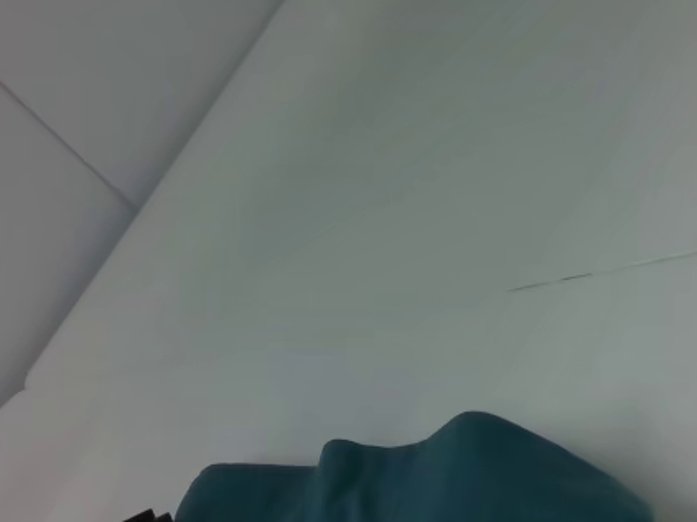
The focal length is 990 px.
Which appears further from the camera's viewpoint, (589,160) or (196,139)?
(196,139)

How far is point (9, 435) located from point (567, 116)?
0.528 m

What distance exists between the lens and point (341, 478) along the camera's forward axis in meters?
0.449

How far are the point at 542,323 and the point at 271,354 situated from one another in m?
0.211

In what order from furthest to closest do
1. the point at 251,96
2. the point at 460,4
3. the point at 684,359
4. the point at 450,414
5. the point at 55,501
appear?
the point at 251,96, the point at 460,4, the point at 55,501, the point at 450,414, the point at 684,359

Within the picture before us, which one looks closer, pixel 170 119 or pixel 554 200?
pixel 554 200

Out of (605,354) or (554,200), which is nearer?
(605,354)

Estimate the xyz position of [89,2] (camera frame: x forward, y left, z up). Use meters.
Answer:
(1.009, 0.256, 0.256)

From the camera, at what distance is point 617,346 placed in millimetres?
413

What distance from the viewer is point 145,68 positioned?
3.436ft

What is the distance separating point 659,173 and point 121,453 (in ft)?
1.287

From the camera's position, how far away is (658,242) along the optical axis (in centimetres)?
44.0

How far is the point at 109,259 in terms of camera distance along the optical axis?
3.172 feet

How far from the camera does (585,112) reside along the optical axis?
1.836ft

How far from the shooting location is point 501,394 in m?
0.441

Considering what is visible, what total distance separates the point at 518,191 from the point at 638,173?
0.079m

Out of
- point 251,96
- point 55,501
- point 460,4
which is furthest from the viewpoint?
point 251,96

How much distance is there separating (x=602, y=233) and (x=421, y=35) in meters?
0.388

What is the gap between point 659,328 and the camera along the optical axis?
1.320 feet

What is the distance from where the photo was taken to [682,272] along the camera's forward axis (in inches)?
16.40

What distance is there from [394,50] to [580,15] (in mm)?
219

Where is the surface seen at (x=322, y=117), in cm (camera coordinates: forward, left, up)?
(84.1, 2.2, 12.0)

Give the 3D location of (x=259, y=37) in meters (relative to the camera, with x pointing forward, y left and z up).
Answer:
(1.152, 0.101, 0.257)
